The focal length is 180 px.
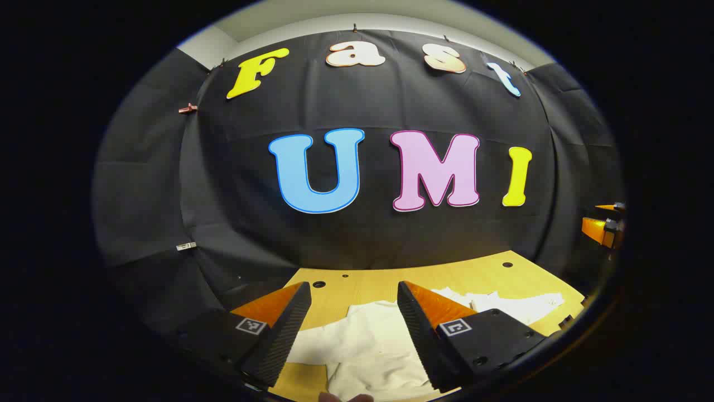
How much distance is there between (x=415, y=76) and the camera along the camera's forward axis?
48.7 cm

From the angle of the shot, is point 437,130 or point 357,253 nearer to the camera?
point 437,130

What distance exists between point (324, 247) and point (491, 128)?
2.971 ft

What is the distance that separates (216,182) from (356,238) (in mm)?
688

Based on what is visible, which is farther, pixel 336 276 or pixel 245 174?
pixel 336 276

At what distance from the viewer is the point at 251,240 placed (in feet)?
2.337

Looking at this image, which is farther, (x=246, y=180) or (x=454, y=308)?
(x=246, y=180)

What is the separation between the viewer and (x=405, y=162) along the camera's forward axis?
0.580m

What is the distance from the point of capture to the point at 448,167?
57.3 cm

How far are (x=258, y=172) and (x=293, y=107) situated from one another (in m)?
0.315

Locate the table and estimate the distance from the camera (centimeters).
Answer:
(357, 282), 68.2 centimeters

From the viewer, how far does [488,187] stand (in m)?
0.581

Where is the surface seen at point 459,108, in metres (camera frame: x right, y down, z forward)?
(0.397, -0.418, 0.506)

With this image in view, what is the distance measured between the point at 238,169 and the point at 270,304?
2.342ft

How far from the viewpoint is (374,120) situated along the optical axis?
0.552m

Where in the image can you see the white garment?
[368,346]

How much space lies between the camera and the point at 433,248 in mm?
684

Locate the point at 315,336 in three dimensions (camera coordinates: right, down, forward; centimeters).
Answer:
(-11.4, 42.3, 36.1)

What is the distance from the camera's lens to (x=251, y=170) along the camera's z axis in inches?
24.12
